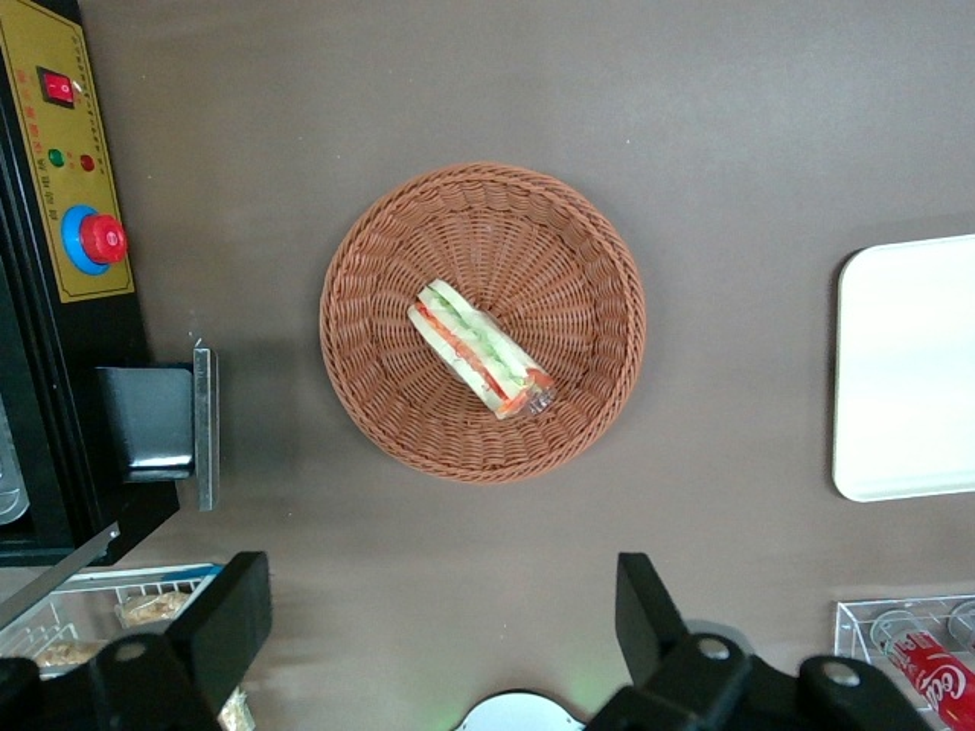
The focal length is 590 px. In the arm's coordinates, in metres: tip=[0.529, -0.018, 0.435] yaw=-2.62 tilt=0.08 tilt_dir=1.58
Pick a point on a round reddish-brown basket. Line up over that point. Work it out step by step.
Round reddish-brown basket: pixel (578, 259)
Where the gripper would land: (491, 338)
Gap right in the image ≈ 0.079 m
Gap up in the image ≈ 0.062 m
Image right, in the arm's axes = (cos(yaw), sin(yaw)) = (cos(-2.62), sin(-2.62)) = (-0.867, -0.498)
Image up, in the arm's axes = (-sin(yaw), cos(yaw)) = (0.498, -0.867)
Move = gap right × image right + gap up × image up = 0.079 × (-0.867, -0.498) + 0.062 × (0.498, -0.867) = (-0.038, -0.093) m
New position = tip + move = (0.529, -0.018) + (-0.038, -0.093) = (0.491, -0.111) m
Distance to move = √((-0.038)² + (-0.093)²) = 0.100 m
Already lined up (within 0.02 m)? 0.100 ≥ 0.02, so no
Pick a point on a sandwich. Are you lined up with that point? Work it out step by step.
Sandwich: pixel (480, 351)
Where the gripper would land: (491, 338)
Gap right in the image ≈ -0.008 m
Gap up in the image ≈ -0.010 m
Image right, in the arm's axes = (cos(yaw), sin(yaw)) = (cos(-2.62), sin(-2.62)) = (-0.867, -0.498)
Image up, in the arm's axes = (-sin(yaw), cos(yaw)) = (0.498, -0.867)
Move = gap right × image right + gap up × image up = -0.008 × (-0.867, -0.498) + (-0.010) × (0.498, -0.867) = (0.002, 0.013) m
New position = tip + move = (0.529, -0.018) + (0.002, 0.013) = (0.531, -0.005) m
Distance to move = √(0.002² + 0.013²) = 0.013 m
Lined up (within 0.02 m)? 0.013 < 0.02, so yes
